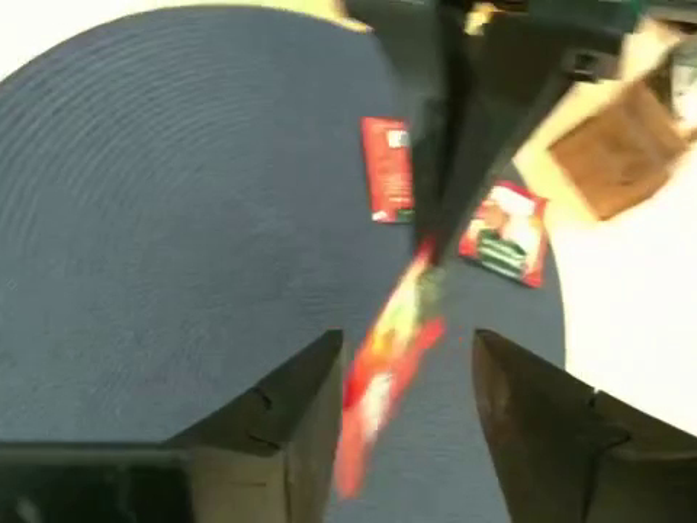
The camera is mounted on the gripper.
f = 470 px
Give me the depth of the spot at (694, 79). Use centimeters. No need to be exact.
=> 38 centimeters
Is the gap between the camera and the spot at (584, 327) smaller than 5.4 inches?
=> no
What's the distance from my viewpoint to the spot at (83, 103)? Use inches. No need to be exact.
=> 11 inches
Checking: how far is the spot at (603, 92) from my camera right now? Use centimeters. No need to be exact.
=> 43 centimeters
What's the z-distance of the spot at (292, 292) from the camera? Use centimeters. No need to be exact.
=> 28 centimeters
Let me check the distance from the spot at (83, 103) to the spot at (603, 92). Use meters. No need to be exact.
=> 0.43 meters
